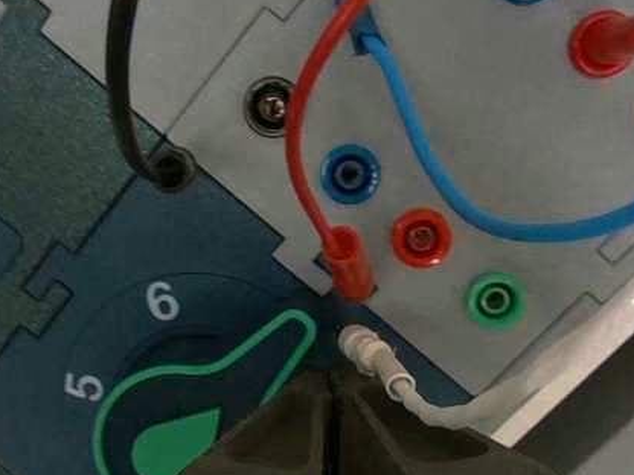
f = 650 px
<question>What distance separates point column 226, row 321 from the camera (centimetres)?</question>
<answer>Close to 16.0cm.</answer>
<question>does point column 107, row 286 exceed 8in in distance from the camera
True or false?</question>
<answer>false</answer>
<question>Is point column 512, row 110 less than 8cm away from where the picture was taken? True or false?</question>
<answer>false</answer>
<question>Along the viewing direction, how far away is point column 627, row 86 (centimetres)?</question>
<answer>14.5cm, roughly.</answer>
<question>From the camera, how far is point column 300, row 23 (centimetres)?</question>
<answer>I'd say 14.6cm.</answer>
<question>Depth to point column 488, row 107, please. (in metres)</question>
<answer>The camera is 0.147m from point column 488, row 107.</answer>
